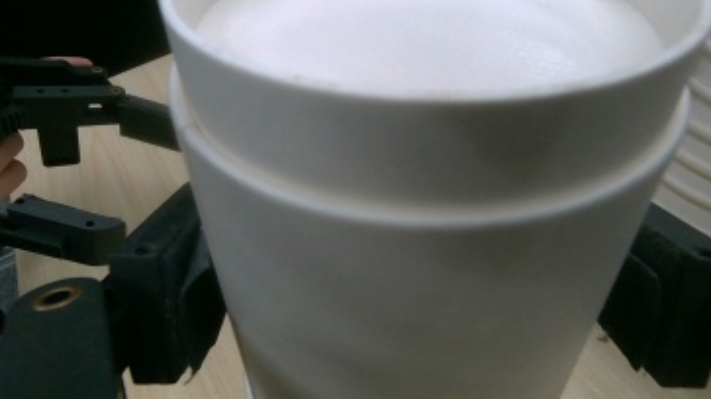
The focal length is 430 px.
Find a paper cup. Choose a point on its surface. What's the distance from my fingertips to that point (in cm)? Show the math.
Where the fingertips would meet: pixel (391, 189), depth ≈ 11.2 cm
Paper cup: pixel (437, 153), depth ≈ 3.8 cm
Ahead = object depth - fingertip depth = 3.8 - 11.2 = -7.4 cm
Right of the fingertips ≈ -0.2 cm
Down from the fingertips ≈ -0.8 cm
Straight-line distance = sqrt(ahead^2 + right^2 + down^2) = sqrt((-7.4)^2 + (-0.2)^2 + (-0.8)^2) = 7.4 cm
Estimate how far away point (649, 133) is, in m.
0.04
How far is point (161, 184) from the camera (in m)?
0.31
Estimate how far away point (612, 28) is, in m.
0.06
